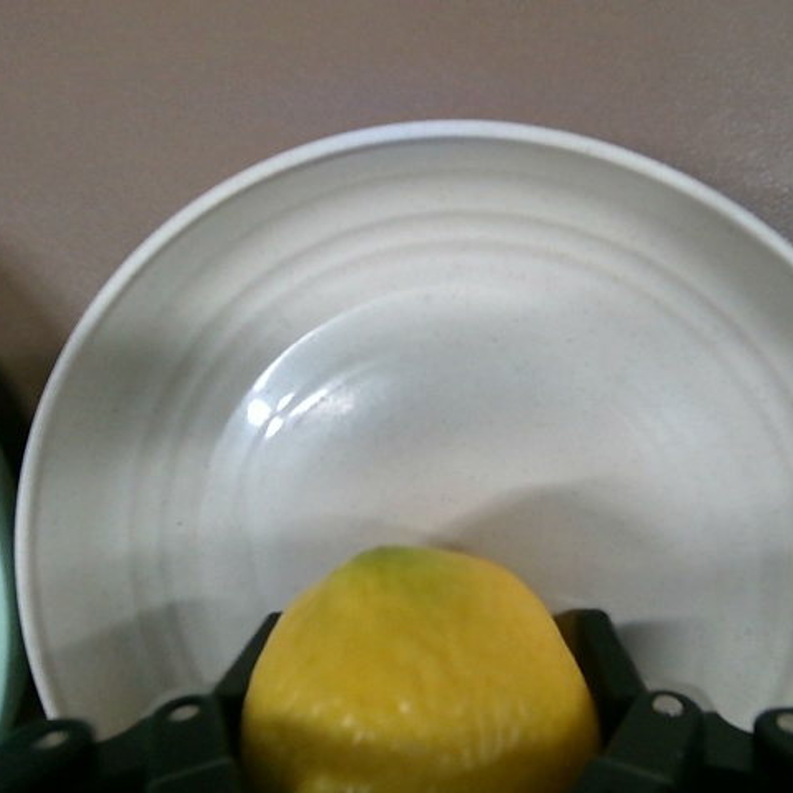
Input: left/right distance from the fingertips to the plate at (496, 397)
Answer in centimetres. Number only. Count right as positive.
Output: 1.4
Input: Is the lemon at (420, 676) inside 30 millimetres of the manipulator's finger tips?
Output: No.
